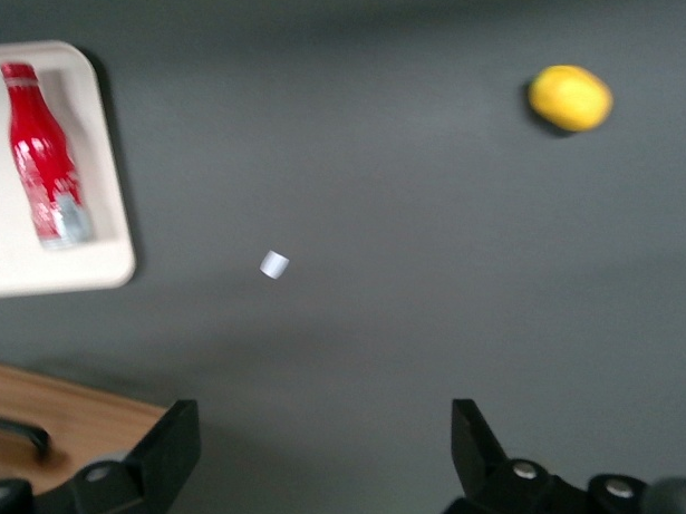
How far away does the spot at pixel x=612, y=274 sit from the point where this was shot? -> 52.0cm
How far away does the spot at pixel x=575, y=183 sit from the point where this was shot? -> 49.6cm
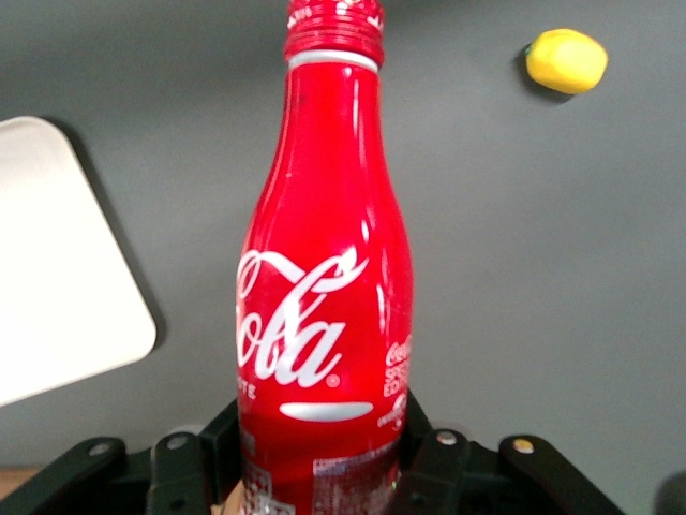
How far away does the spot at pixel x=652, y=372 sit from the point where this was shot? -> 55.0cm
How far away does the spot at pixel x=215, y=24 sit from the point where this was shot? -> 40.1cm
